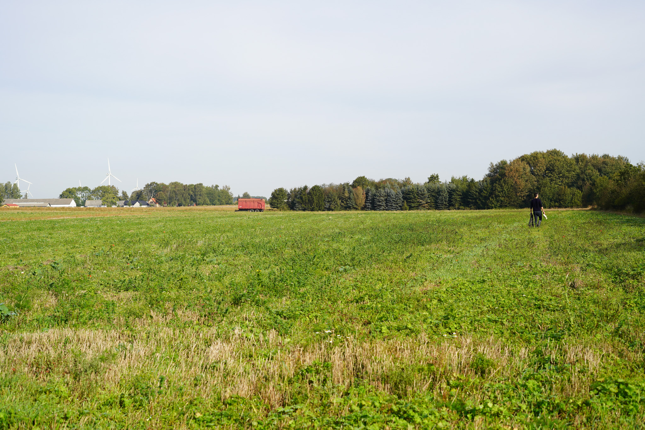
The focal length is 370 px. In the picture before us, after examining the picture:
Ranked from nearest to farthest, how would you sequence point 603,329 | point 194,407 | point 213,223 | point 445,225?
point 194,407, point 603,329, point 445,225, point 213,223

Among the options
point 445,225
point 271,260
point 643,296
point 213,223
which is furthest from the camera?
point 213,223

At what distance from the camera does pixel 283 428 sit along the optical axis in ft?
15.6

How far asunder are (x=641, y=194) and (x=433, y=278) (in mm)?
44550

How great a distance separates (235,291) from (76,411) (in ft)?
21.0

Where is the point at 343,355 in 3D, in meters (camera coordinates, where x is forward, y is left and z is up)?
(6.75, -0.38, -2.57)

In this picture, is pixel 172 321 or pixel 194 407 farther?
pixel 172 321

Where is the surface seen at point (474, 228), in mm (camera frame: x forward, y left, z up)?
(29625, -12252, -1064)

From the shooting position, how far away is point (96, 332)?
793 centimetres

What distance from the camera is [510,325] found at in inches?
320

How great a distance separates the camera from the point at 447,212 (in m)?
67.9

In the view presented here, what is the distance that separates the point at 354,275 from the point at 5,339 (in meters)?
9.66

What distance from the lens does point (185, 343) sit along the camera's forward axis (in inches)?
291

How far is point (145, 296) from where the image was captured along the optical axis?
11000 millimetres

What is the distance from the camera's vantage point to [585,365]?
20.2ft

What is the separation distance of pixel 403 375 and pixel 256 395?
91.9 inches

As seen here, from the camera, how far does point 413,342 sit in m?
7.30

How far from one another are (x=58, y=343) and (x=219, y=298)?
4250 millimetres

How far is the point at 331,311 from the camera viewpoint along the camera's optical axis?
953 cm

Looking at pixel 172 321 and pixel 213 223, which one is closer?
pixel 172 321

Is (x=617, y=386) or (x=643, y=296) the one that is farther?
(x=643, y=296)

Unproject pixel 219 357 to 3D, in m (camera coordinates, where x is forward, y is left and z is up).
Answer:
(6.79, 1.89, -2.62)

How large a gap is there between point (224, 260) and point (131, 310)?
6888 mm
